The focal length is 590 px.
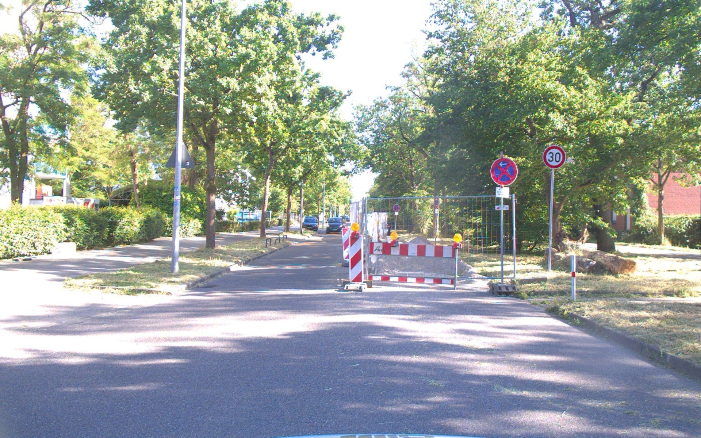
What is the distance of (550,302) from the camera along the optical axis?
11426 mm

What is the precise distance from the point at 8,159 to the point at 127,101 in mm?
6228

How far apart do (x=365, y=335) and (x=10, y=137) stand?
79.8 ft

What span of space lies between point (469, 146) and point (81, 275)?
49.7 ft

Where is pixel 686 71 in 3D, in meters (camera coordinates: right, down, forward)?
(8.60, -3.57, 15.35)

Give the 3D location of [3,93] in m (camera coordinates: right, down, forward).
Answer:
(-14.39, -4.74, 24.04)

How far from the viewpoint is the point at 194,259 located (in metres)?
20.1

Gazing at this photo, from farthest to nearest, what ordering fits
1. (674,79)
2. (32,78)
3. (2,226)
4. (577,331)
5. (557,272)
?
(32,78) > (674,79) > (2,226) > (557,272) > (577,331)

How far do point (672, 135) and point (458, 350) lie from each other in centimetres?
1314

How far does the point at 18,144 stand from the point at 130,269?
523 inches

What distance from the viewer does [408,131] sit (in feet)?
130

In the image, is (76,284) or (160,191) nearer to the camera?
(76,284)

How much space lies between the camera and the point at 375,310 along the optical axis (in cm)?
997

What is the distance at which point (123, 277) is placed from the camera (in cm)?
1416

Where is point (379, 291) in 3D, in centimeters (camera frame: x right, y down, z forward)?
(51, 157, 1282)

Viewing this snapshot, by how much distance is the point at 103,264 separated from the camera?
17.6 metres

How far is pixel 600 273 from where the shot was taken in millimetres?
15194

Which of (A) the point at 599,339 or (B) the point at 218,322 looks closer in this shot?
(A) the point at 599,339

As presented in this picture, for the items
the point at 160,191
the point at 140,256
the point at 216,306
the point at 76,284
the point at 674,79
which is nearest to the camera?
the point at 216,306

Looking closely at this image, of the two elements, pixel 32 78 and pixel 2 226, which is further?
pixel 32 78

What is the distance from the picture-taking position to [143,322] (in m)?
9.21

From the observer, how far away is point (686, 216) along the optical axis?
39538 millimetres

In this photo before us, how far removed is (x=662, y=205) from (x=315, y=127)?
25.4 m
